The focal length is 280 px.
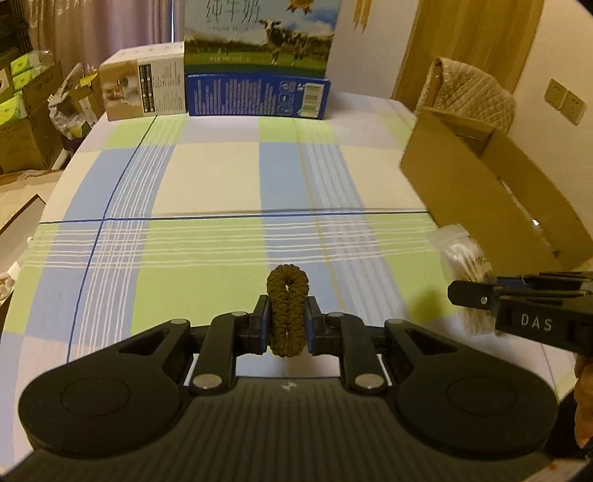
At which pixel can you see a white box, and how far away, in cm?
(145, 92), 44.1 cm

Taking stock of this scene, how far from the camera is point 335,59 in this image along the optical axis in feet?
3.818

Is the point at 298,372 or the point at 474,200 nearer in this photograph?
the point at 298,372

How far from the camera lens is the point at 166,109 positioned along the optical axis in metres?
0.483

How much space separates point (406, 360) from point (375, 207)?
34.0cm

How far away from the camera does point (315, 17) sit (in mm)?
377

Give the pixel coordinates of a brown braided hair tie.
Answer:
(287,296)

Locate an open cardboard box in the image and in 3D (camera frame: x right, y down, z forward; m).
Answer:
(481,178), at (0.240, -0.070, 0.278)

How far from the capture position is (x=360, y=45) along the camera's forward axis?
0.875 metres

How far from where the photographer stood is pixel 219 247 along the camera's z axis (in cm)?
31.1

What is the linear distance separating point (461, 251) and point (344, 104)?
1.813ft

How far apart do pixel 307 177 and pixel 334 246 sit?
13.0 centimetres

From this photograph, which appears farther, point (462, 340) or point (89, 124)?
point (89, 124)

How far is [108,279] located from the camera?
0.259 m

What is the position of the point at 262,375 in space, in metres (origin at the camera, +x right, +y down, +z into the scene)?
(-0.024, 0.125, 0.223)

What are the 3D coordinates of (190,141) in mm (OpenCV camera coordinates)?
(-171, -162, 440)

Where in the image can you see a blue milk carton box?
(257, 92)

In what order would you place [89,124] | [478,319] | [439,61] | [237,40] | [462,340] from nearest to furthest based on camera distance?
[478,319]
[462,340]
[237,40]
[439,61]
[89,124]

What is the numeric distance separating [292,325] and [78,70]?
50.46 inches

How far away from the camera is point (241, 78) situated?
0.453 m

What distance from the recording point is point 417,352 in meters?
0.070
